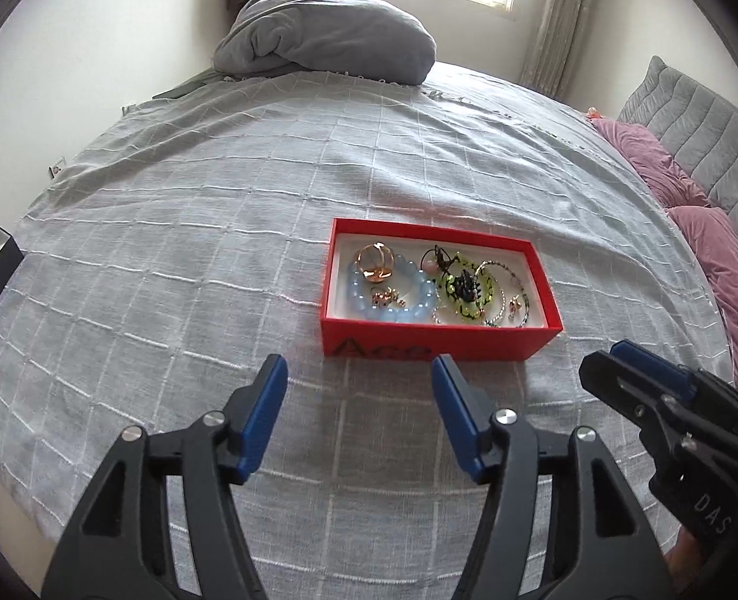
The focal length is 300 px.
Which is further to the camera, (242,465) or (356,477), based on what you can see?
(356,477)

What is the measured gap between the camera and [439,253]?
8.93 inches

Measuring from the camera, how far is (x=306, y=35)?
19.09 inches

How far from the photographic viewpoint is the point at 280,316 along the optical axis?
0.233 m

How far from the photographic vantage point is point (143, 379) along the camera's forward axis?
0.184 meters

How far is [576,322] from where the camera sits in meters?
0.267

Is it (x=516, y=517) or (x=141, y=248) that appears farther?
(x=141, y=248)

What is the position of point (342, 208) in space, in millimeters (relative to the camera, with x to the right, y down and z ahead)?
(-29, -101, 316)

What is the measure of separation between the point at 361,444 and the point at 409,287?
0.119 m

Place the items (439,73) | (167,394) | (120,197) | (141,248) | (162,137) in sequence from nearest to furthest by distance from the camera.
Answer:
1. (167,394)
2. (141,248)
3. (120,197)
4. (162,137)
5. (439,73)

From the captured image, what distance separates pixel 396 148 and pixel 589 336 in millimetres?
369

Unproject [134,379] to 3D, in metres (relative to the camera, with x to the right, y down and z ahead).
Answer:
(-0.193, 0.069, 0.182)

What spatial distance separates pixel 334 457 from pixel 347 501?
0.110 ft

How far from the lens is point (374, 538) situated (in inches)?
5.90

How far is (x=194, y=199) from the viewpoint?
0.985 feet

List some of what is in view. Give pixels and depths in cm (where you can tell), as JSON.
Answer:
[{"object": "grey checked bedspread", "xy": [227, 234], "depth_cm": 27.6}, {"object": "blue bead bracelet", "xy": [394, 313]}, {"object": "gold ring", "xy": [376, 263]}, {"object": "red box", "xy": [441, 341], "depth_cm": 19.8}]

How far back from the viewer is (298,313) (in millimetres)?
237

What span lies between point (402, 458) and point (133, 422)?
210 mm
